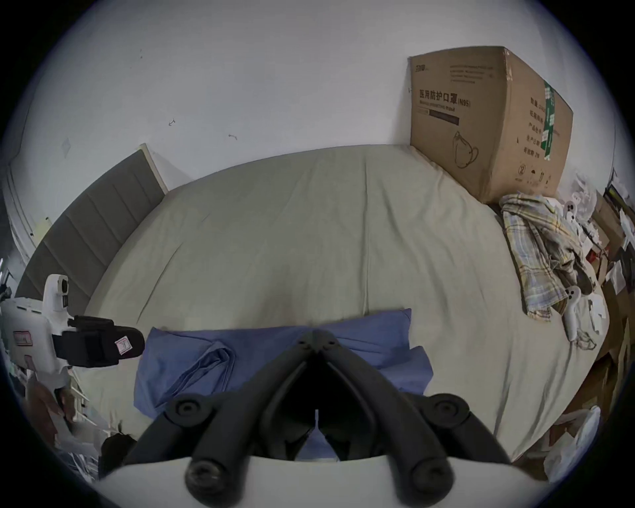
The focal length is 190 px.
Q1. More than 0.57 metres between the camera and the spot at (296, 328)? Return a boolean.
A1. false

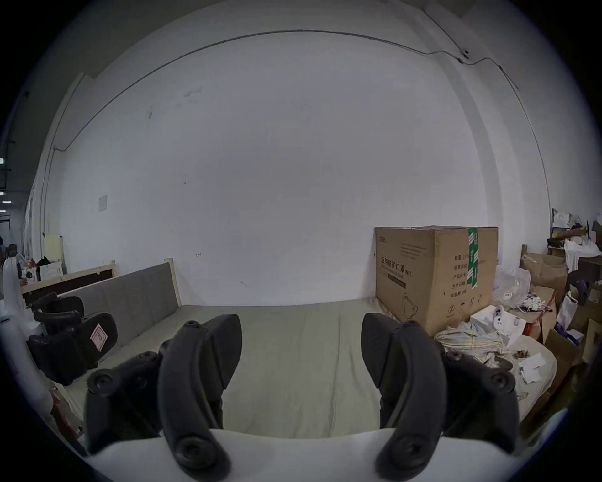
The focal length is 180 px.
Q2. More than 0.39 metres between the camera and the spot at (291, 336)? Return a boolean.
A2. true

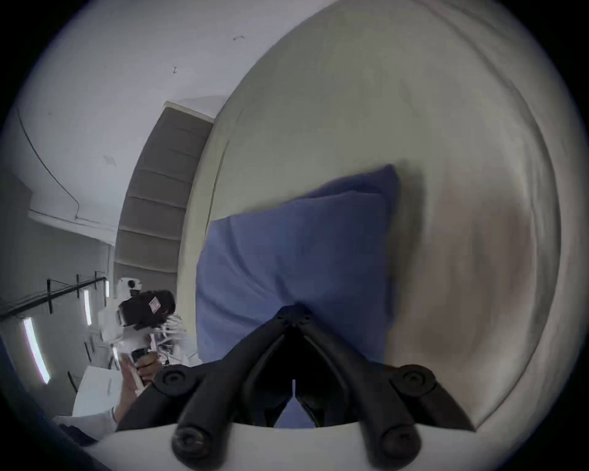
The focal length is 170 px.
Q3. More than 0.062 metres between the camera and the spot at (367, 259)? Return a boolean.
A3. true

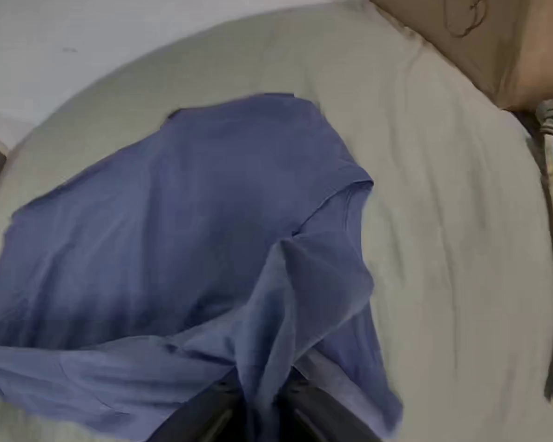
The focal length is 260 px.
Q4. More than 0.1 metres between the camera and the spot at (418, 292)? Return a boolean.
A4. true

